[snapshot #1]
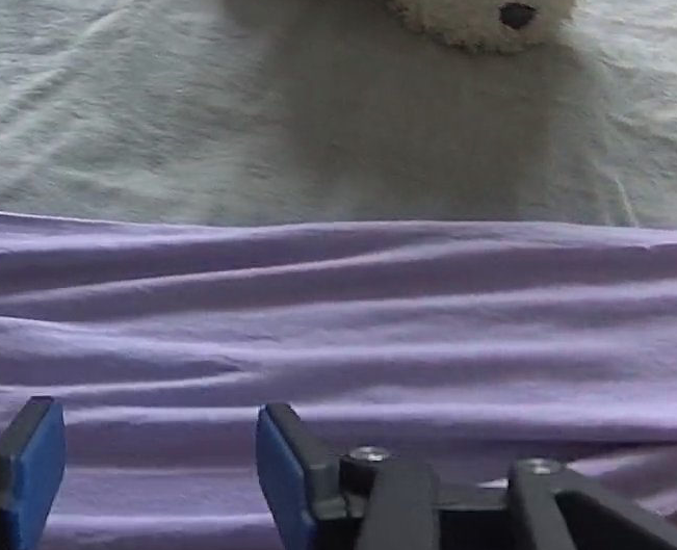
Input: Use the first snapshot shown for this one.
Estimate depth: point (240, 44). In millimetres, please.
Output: Looks like 366mm.
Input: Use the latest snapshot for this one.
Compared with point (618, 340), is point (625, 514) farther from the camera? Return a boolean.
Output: false
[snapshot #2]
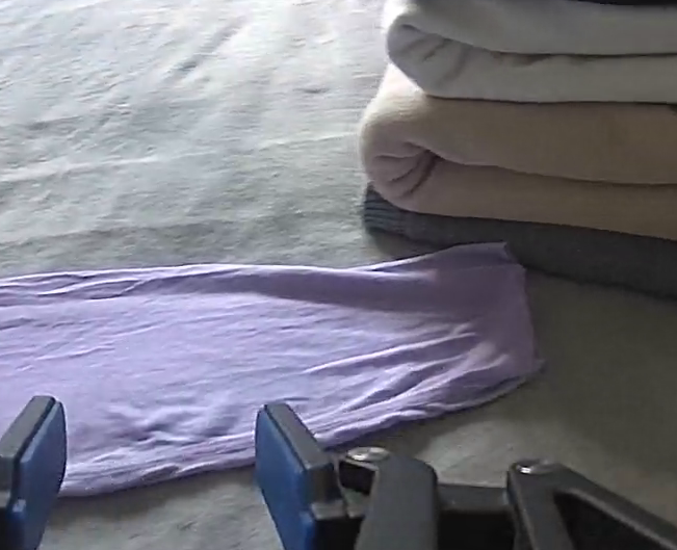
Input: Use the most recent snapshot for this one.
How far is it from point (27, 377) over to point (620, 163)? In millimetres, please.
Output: It comes to 251mm.
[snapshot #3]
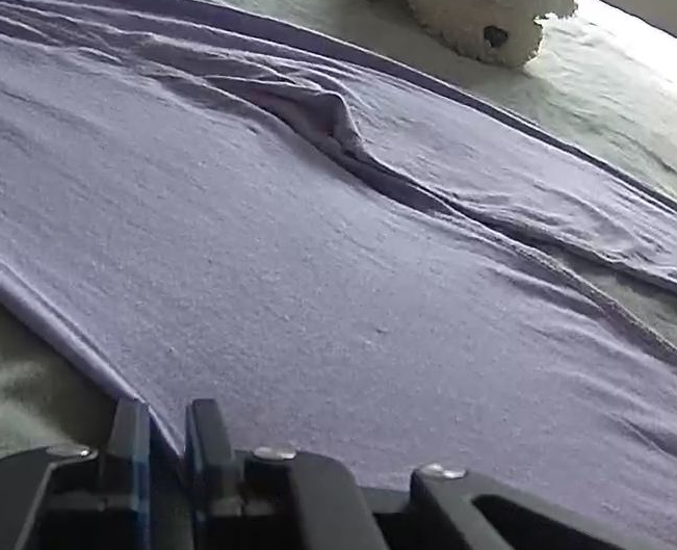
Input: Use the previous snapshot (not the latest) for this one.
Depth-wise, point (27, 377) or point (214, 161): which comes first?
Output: Point (27, 377).
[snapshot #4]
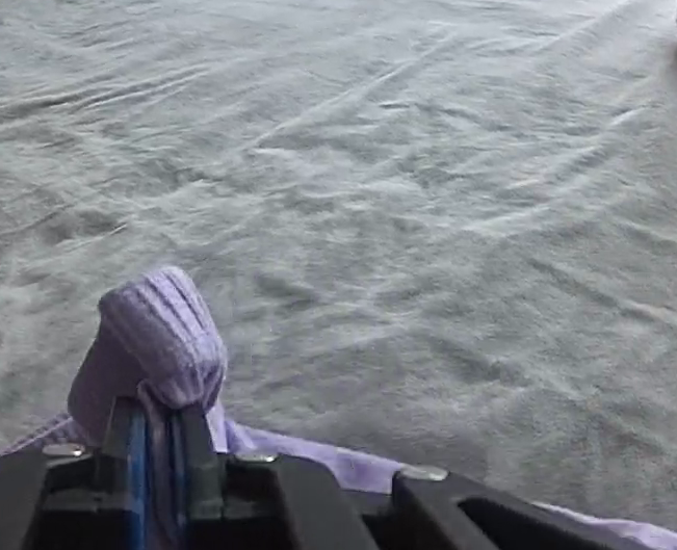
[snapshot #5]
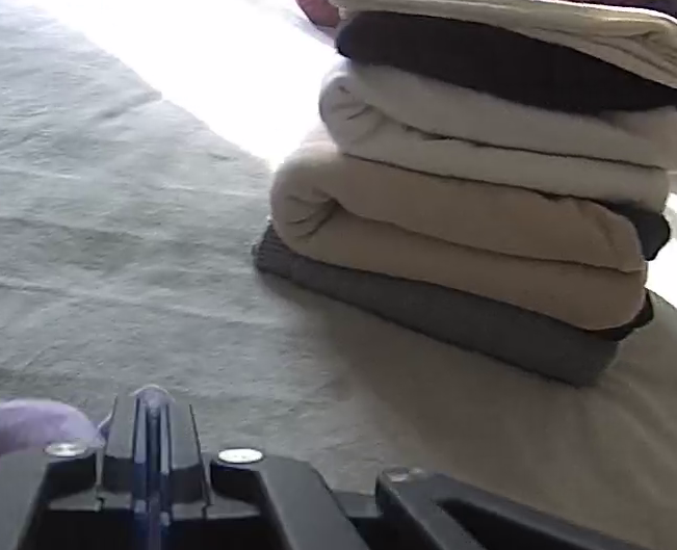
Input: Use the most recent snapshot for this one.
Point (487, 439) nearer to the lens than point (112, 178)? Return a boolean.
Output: true
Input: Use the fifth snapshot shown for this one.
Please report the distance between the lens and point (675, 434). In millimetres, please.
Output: Roughly 362mm.
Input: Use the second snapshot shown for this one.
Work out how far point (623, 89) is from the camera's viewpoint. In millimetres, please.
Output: I'd say 272mm.
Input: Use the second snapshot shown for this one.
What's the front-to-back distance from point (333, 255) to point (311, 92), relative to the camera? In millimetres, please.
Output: 101mm more distance.
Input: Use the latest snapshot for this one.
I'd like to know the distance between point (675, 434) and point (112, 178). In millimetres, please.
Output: ~345mm
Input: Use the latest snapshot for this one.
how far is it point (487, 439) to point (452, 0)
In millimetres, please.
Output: Looks like 188mm.
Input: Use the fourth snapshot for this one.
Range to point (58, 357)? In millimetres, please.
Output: About 283mm.
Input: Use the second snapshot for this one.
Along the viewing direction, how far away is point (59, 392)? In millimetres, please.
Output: Point (59, 392) sits about 292mm away.
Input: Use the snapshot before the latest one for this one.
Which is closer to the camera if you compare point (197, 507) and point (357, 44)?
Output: I'd say point (197, 507).
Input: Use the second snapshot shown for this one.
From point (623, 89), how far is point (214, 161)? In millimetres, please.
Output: I'd say 217mm.
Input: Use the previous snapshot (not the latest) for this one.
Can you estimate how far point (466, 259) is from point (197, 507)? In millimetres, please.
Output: I get 230mm.
